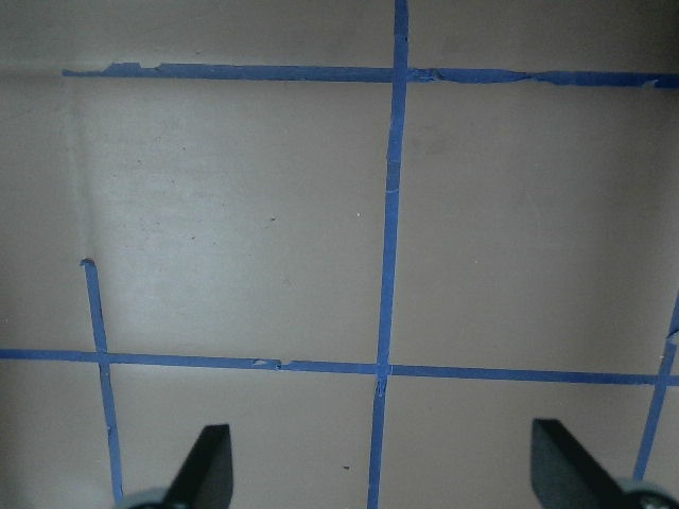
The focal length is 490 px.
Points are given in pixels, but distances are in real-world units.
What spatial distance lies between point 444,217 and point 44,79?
321 mm

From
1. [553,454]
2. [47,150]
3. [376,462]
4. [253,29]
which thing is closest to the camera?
[553,454]

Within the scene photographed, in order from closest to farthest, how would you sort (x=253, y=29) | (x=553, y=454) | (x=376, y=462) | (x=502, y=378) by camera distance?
(x=553, y=454), (x=253, y=29), (x=502, y=378), (x=376, y=462)

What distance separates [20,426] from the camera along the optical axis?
1.500 feet

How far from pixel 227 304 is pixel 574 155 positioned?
0.980ft

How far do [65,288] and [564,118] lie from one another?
0.423 meters

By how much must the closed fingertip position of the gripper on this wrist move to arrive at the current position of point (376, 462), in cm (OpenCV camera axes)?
(1.7, 13.5, 29.3)

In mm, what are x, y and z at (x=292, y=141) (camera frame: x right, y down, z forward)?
(-41, -83, 372)

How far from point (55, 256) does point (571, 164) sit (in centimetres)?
41.8

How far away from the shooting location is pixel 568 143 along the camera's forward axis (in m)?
0.365

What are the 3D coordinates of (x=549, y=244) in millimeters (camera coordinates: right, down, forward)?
(161, -5, 387)

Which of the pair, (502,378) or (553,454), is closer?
(553,454)

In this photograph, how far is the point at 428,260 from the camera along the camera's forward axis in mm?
395

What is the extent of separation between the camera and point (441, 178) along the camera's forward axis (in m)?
0.376

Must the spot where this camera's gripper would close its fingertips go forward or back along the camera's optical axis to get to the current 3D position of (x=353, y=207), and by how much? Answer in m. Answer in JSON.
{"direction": "forward", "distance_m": 0.225}

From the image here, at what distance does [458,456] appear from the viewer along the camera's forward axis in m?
0.447

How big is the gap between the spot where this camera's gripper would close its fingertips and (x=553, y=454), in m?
0.054

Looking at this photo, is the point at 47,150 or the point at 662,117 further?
the point at 47,150

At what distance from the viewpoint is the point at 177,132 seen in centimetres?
37.4

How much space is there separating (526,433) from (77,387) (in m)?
0.406

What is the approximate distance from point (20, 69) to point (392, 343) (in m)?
0.359

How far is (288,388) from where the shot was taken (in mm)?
434

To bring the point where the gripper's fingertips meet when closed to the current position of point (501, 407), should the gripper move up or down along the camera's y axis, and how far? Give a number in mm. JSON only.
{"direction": "down", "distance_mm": 78}

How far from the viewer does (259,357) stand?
0.426m

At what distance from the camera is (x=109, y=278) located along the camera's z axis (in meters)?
0.410

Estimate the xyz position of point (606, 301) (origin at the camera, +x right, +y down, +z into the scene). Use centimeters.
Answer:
(21.2, 4.1, 39.9)

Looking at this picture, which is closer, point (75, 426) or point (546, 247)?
point (546, 247)
